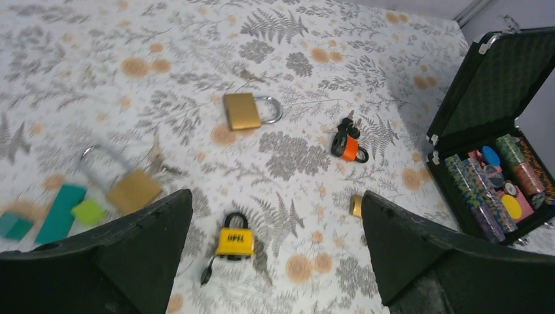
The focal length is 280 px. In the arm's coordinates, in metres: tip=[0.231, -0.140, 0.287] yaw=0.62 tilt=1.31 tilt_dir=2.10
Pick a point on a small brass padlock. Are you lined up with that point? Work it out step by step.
Small brass padlock: pixel (137, 190)
Where the gripper would land if lowered straight down: (217, 249)
Offset right in the picture: about -0.110 m
Offset up in the picture: about 0.073 m
Picture right, in the arm's axes = (cos(yaw), sin(yaw)) = (cos(0.62), sin(0.62)) = (0.814, 0.581)
Picture up, in the arm's axes = (-sin(yaw), cos(yaw)) = (-0.581, 0.814)
Move = offset right * picture right + offset up * picture up = -0.110 * (0.814, 0.581) + 0.073 * (-0.581, 0.814) = (-0.132, -0.004) m
New position = tip + move = (0.231, -0.140) + (-0.132, -0.004) = (0.099, -0.144) m
Length of the move = sqrt((-0.132)^2 + (-0.004)^2) = 0.132 m
Lined up (within 0.02 m)? 0.132 >= 0.02, so no
